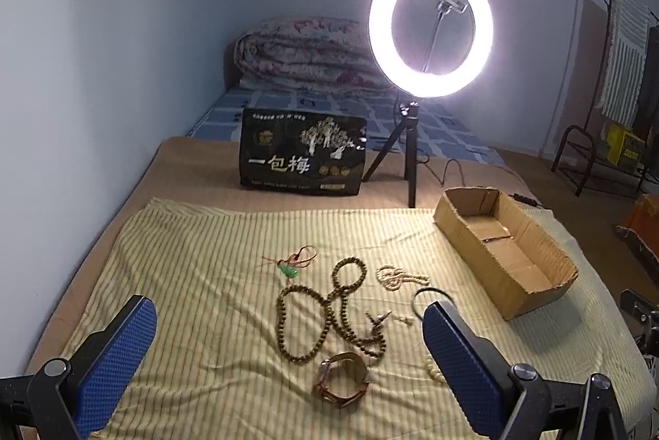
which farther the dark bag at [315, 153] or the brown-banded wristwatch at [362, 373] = The dark bag.
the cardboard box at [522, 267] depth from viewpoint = 17.9in.
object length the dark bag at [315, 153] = 9.3in.
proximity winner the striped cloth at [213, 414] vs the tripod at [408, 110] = The striped cloth.
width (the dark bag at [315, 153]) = 6.0in.
